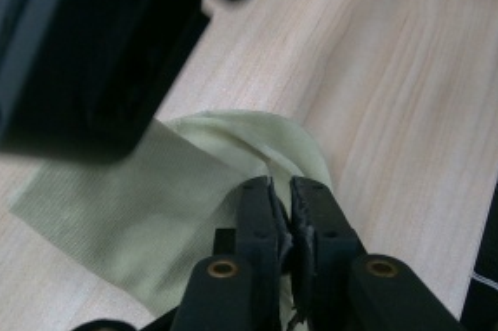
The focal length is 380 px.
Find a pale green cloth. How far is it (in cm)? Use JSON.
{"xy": [132, 214], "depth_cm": 9.6}
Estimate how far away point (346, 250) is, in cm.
7.2
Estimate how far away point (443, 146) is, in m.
0.141
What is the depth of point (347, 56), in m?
0.155
